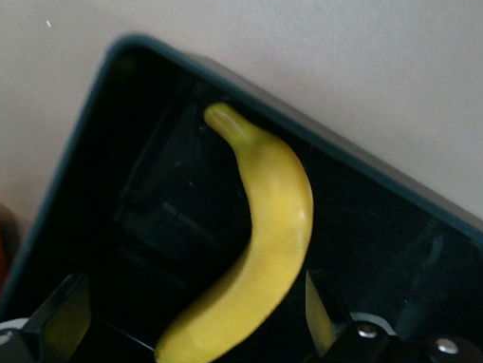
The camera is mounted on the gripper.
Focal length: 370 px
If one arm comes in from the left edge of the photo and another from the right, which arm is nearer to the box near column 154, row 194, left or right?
left

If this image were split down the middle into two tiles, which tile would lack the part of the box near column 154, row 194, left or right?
right

